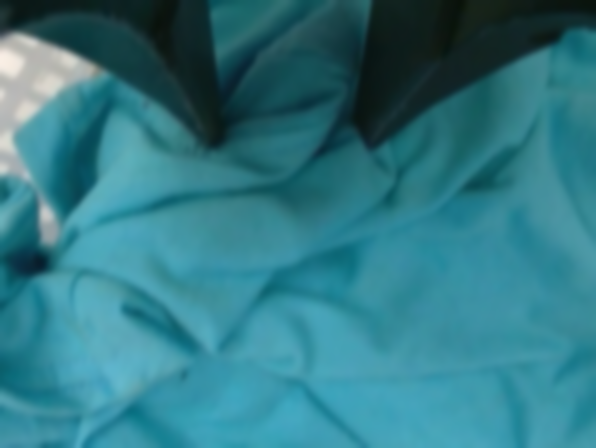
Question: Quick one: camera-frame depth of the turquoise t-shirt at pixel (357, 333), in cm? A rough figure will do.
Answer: 15

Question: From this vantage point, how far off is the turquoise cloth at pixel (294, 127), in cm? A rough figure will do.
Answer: 13

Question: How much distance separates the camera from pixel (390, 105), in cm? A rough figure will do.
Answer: 11

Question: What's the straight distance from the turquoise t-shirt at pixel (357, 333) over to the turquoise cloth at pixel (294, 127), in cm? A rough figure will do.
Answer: 6

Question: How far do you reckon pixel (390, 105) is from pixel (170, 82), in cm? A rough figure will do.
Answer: 5

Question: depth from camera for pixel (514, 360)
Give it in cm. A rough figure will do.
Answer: 15

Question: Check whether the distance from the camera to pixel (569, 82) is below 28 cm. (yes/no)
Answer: yes

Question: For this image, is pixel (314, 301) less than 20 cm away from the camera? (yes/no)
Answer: yes

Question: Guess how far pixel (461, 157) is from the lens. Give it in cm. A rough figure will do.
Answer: 13

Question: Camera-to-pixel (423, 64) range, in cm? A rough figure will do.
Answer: 9

